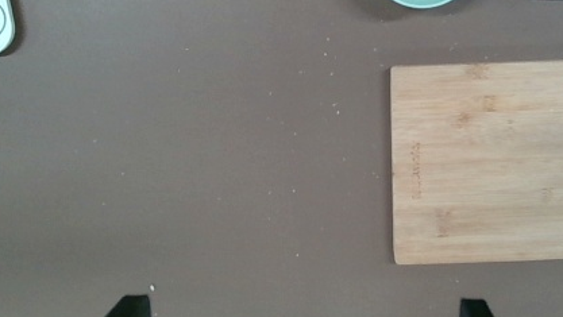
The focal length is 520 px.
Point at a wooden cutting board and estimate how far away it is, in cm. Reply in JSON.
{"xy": [517, 159], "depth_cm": 60.3}
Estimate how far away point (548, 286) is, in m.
0.649
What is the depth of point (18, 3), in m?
0.585
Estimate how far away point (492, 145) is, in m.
0.600
